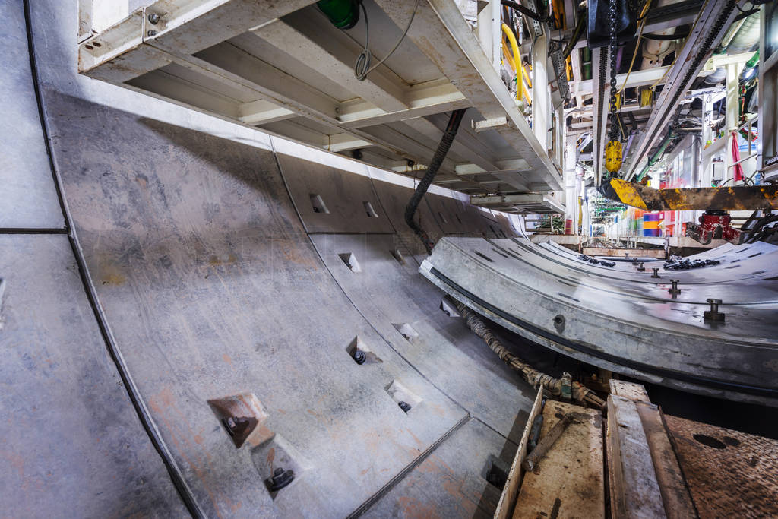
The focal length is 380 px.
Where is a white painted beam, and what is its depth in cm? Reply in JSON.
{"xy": [334, 65], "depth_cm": 208.6}
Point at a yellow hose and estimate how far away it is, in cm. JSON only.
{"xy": [515, 59], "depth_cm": 340.1}
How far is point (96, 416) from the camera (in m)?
1.69
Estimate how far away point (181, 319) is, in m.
2.09
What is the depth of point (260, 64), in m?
2.21
